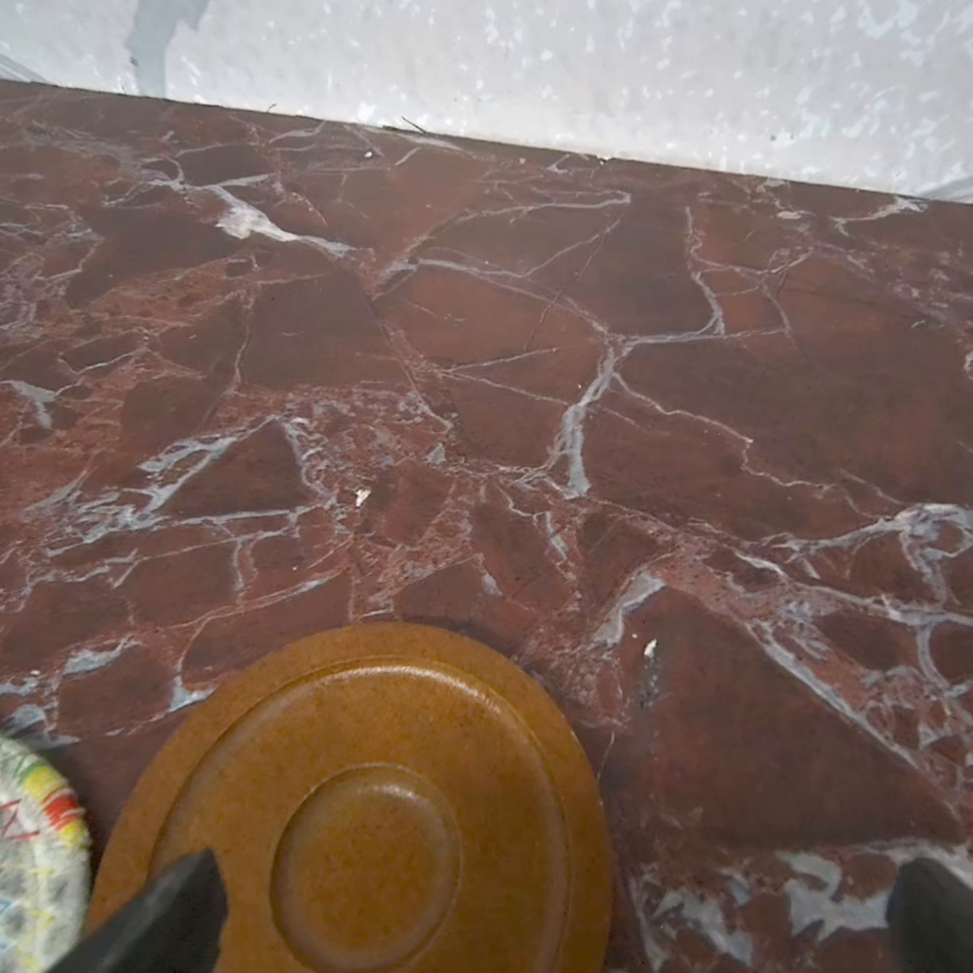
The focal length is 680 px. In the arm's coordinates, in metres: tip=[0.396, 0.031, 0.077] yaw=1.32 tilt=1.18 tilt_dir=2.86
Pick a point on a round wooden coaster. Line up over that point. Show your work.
Round wooden coaster: pixel (382, 782)
Where the gripper would land: (521, 963)
Error right in the picture: about -0.034 m
Error up in the picture: about 0.035 m
Picture right, in the arm's axes = (cos(yaw), sin(yaw)) = (cos(1.32), sin(1.32)) = (0.248, 0.969)
Picture up, in the arm's axes = (-sin(yaw), cos(yaw)) = (-0.969, 0.248)
Move = error right * picture right + error up * picture up = -0.034 * (0.248, 0.969) + 0.035 * (-0.969, 0.248) = (-0.042, -0.024) m
Goal = tip + move = (0.396, 0.031) + (-0.042, -0.024) = (0.354, 0.007) m
Distance to move = sqrt((-0.042)^2 + (-0.024)^2) = 0.048 m
Lined up already (within 0.02 m)? 0.048 >= 0.02, so no
